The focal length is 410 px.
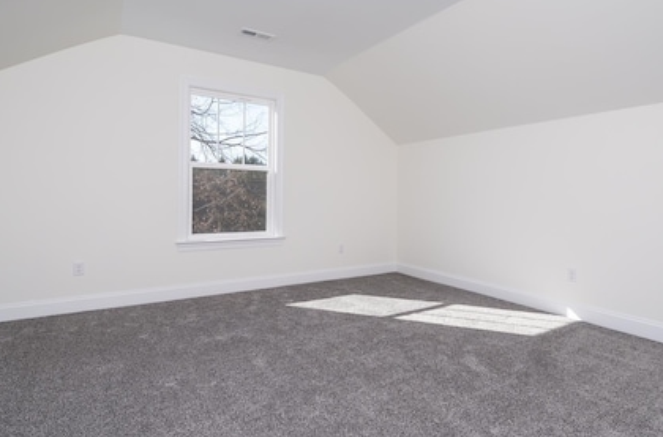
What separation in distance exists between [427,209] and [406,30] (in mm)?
2217

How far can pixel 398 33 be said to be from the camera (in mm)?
3488

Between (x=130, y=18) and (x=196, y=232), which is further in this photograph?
(x=196, y=232)

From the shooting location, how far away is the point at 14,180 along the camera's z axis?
11.6ft

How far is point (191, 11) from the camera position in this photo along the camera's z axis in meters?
3.26

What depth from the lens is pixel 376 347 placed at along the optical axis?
2790 mm

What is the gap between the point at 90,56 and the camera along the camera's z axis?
3.74 m

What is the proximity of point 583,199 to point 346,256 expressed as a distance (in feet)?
8.98

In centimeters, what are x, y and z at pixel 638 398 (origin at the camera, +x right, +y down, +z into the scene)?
(157, 91, 200)

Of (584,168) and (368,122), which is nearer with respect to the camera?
(584,168)

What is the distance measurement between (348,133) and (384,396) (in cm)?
351

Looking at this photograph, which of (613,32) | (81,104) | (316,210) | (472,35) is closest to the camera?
(613,32)

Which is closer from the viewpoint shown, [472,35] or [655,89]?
[655,89]

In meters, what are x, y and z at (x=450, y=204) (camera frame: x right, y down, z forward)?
(1.39, -0.18, 4.60)

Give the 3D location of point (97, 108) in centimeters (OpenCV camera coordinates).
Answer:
(-200, -98, 378)

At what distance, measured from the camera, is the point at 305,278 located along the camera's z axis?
4819mm

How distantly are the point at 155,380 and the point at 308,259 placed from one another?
2588mm

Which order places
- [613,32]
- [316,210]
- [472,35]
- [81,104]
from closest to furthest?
[613,32] → [472,35] → [81,104] → [316,210]

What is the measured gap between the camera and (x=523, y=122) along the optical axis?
3.69 meters

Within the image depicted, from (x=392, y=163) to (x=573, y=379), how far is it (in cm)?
363

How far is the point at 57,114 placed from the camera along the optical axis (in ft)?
12.0

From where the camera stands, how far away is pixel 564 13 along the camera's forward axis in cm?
247

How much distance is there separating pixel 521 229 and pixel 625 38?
1.86 metres
